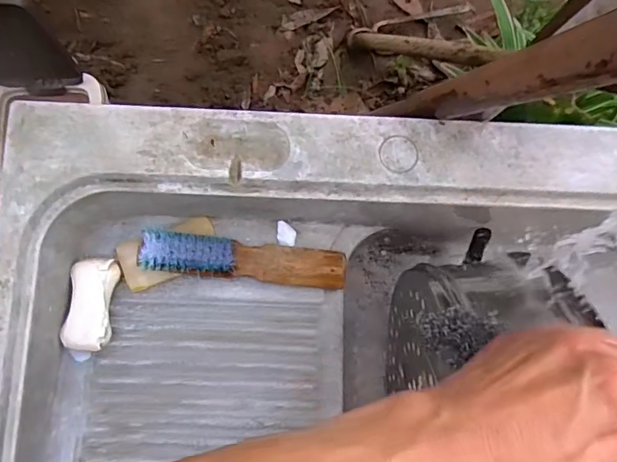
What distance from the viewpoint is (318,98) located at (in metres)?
1.414

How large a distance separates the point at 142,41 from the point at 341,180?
3.942ft

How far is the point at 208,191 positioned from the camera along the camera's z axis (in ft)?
1.495

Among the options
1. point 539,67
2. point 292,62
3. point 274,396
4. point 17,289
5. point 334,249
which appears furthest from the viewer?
point 292,62

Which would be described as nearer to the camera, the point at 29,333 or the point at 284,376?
the point at 29,333

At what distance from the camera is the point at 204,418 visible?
1.540ft

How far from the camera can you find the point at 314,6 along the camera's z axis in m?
1.492

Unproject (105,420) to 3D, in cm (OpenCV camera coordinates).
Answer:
(-19.3, 18.1, 45.8)

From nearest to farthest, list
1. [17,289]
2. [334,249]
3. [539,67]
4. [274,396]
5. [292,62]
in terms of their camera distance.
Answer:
[539,67], [17,289], [274,396], [334,249], [292,62]

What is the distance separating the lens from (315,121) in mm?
463

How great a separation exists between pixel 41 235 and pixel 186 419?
0.715 ft

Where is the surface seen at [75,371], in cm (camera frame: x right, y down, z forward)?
(-23.3, 14.1, 48.2)

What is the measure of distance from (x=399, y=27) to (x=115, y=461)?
1398mm

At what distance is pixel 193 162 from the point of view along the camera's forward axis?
44.8 centimetres

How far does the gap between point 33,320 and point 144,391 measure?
122mm

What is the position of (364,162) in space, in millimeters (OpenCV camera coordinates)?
(51, -63, 459)

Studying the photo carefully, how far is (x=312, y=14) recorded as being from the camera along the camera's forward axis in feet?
4.883

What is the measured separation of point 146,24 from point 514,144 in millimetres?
1276

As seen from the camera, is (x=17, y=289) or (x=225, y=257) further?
(x=225, y=257)

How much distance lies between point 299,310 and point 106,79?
112.1 cm

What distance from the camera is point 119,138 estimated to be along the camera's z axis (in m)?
0.449

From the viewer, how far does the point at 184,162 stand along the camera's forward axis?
444mm

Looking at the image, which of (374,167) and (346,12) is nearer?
(374,167)
